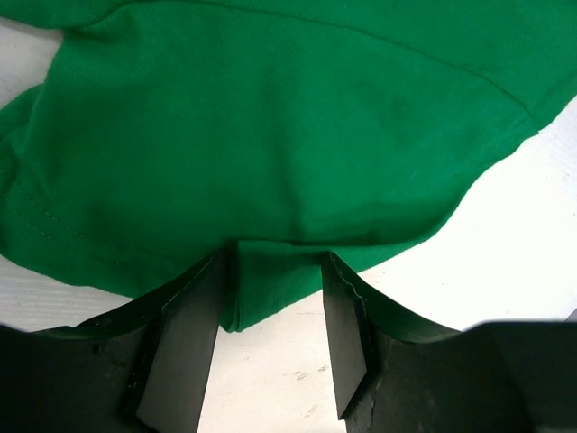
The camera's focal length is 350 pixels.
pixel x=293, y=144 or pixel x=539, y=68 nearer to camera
pixel x=293, y=144
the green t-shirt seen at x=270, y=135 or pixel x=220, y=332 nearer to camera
green t-shirt seen at x=270, y=135
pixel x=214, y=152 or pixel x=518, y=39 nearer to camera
pixel x=214, y=152
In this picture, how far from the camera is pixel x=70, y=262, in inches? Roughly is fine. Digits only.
5
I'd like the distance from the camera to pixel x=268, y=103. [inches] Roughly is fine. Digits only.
5
